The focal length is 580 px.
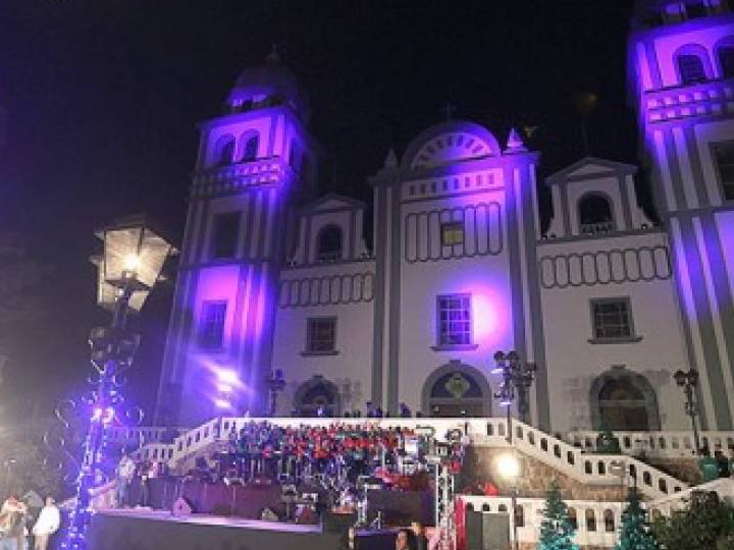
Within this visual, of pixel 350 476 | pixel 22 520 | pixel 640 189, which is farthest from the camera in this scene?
pixel 640 189

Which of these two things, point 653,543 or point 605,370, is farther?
point 605,370

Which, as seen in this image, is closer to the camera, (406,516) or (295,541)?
(295,541)

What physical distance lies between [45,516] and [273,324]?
1460 cm

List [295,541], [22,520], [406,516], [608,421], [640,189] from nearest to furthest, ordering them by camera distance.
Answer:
[22,520], [295,541], [406,516], [608,421], [640,189]

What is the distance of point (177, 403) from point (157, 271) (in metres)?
19.2

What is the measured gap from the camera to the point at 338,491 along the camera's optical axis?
1473cm

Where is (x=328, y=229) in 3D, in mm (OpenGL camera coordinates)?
(-1769, 2106, -26335)

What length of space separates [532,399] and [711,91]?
508 inches

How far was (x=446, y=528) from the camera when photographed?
36.8ft

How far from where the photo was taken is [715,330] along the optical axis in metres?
18.6

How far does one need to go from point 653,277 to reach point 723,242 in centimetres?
237

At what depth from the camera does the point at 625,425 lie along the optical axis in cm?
1936

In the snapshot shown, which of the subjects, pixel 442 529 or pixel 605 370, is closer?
pixel 442 529

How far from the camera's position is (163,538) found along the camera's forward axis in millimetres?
11774

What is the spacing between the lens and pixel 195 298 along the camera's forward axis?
25155 mm

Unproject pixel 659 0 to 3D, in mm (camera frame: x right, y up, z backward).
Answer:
(12060, 11399, -23828)

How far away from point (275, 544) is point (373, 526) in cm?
252

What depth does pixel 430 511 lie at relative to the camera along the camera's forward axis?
42.3ft

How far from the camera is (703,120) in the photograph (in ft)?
69.2

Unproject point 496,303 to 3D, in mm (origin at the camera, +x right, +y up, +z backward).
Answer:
(4849, -1004, -22173)

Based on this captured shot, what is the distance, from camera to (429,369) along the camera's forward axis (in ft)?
72.3

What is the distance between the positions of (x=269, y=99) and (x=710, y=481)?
79.2 feet
